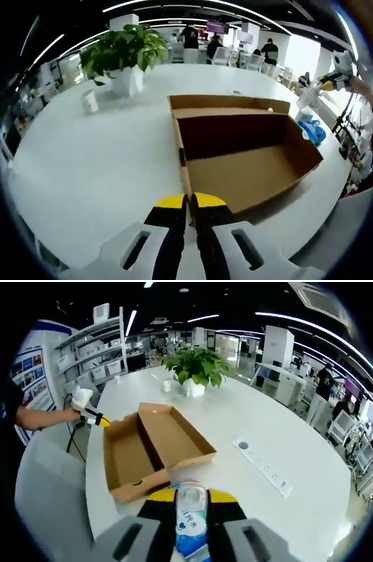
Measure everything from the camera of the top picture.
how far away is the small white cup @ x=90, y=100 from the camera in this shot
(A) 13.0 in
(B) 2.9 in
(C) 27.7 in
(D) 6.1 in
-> A
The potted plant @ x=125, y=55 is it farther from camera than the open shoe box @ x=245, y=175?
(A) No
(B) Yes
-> B
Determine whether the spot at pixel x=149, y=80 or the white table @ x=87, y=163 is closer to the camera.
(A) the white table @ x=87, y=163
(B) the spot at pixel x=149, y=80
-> A
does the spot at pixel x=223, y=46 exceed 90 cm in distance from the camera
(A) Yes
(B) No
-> A
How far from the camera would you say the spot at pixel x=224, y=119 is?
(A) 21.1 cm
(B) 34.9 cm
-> A
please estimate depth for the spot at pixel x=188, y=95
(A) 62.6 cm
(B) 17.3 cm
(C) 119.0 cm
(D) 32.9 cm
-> D
